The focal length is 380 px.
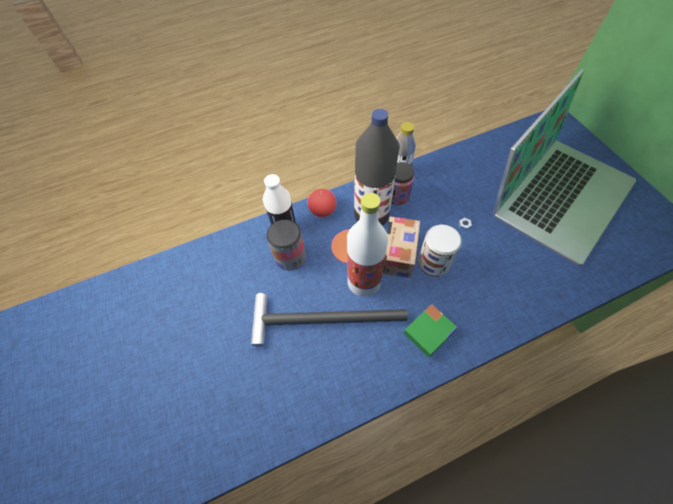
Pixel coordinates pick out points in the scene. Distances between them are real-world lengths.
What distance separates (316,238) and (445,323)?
358 millimetres

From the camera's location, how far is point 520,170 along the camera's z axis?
893mm

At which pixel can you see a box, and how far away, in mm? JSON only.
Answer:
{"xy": [430, 330], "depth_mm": 773}

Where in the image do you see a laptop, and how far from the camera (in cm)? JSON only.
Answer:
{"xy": [559, 187], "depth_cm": 96.1}

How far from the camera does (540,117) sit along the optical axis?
2.658ft

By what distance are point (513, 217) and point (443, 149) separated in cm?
27.5

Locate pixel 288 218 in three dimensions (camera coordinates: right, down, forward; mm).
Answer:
(-109, -75, 854)

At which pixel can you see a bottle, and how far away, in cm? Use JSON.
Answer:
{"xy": [278, 201], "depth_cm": 79.9}

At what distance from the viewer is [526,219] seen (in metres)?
0.92

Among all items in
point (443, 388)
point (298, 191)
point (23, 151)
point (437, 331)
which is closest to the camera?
point (437, 331)

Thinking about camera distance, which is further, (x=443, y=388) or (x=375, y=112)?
(x=443, y=388)

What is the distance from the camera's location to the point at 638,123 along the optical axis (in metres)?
0.95

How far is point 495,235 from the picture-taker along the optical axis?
0.91 m

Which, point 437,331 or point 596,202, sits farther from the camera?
point 596,202

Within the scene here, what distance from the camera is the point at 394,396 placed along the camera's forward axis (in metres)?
0.74

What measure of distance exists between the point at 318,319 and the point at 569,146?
0.85 meters

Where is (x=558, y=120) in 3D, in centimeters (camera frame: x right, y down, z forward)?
(54.8, -32.5, 93.3)

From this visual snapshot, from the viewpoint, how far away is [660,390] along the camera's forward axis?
2.190 ft

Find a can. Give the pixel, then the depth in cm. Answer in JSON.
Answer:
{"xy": [439, 250], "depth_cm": 77.0}

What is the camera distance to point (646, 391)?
0.72 metres

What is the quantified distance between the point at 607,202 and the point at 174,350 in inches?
42.38
